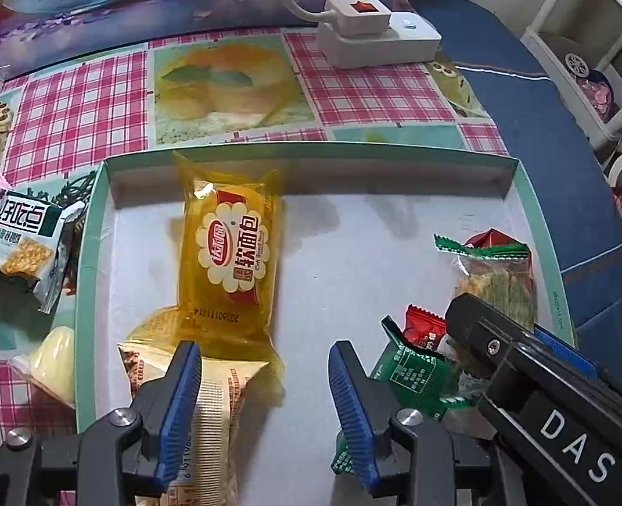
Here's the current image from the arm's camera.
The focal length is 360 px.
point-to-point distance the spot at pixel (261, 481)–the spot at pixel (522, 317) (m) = 0.153
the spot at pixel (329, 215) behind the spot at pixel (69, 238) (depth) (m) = 0.048
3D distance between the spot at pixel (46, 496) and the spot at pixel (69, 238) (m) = 0.162
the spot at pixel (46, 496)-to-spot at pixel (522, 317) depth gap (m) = 0.099
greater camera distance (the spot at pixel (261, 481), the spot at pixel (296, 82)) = spot at pixel (296, 82)
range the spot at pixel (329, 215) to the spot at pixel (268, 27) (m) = 0.204
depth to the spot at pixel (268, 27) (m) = 0.285
